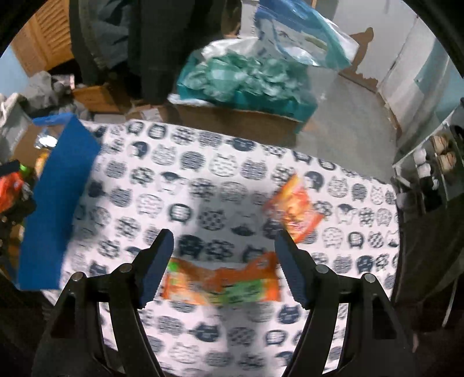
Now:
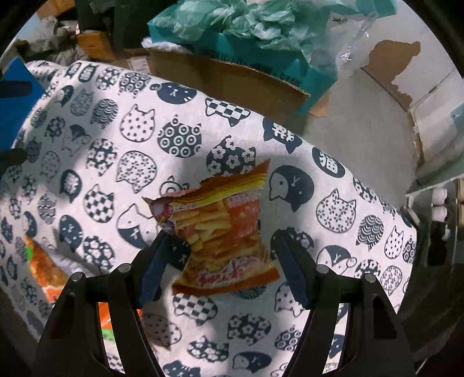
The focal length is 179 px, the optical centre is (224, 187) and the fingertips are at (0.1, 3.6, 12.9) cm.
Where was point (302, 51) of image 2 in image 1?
[294, 96]
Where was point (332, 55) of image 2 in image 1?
[313, 93]
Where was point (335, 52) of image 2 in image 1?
[315, 92]
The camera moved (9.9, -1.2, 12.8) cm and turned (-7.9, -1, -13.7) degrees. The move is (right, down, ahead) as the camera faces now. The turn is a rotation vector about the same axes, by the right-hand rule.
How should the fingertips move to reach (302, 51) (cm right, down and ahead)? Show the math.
In image 1: (294, 96)
Lens distortion: too large to triangulate
Estimated depth ≈ 17.9 cm
Right of the camera ≈ 10.9 cm
Down from the camera ≈ -19.0 cm
Offset = (right, down, depth) − fingertips = (10.9, -19.0, 17.9) − (0.1, 3.6, 12.9) = (10.8, -22.6, 5.0) cm
Would closing now pinch that exact spot? no
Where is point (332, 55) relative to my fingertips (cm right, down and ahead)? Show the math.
In image 1: (313, 93)
Lens distortion: too large to triangulate
Estimated depth ≈ 15.9 cm
Right of the camera ≈ 14.7 cm
Down from the camera ≈ -18.0 cm
Offset = (right, down, depth) − fingertips = (14.7, -18.0, 15.9) − (0.1, 3.6, 12.9) = (14.6, -21.6, 3.0) cm
Would closing now pinch that exact spot? no
